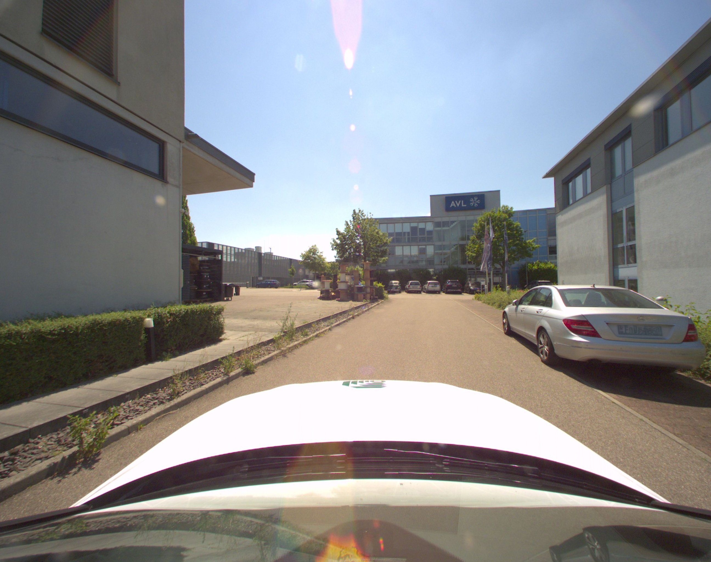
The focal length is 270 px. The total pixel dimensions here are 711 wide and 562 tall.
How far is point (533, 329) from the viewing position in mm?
5559

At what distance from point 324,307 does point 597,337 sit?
468 inches

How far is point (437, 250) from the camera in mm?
41232

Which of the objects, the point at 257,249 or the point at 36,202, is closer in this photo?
the point at 36,202

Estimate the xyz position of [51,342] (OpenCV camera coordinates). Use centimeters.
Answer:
(-388, 77, 334)

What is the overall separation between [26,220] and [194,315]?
2662 mm

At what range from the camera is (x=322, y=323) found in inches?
352

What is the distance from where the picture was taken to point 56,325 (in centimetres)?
338

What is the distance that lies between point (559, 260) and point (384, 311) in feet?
45.2

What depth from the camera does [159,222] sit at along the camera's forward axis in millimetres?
5952

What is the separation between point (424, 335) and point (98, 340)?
6838 mm

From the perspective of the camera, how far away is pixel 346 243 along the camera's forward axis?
103 feet

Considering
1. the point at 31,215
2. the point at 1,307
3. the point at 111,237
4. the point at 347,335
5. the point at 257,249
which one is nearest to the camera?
the point at 1,307

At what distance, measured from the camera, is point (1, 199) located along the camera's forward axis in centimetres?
373

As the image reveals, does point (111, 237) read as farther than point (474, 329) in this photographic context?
No

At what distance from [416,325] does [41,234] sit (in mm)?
8882

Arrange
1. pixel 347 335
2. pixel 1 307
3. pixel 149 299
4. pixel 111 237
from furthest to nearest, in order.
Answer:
pixel 347 335 → pixel 149 299 → pixel 111 237 → pixel 1 307

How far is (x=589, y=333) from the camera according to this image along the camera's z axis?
405 cm

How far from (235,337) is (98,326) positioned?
297cm

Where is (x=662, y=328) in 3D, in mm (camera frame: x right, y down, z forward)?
(4146, 661, 3658)

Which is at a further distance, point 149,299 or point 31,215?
point 149,299

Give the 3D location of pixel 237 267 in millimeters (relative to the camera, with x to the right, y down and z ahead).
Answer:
(-28317, -2784, 61414)

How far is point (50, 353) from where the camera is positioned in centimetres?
332
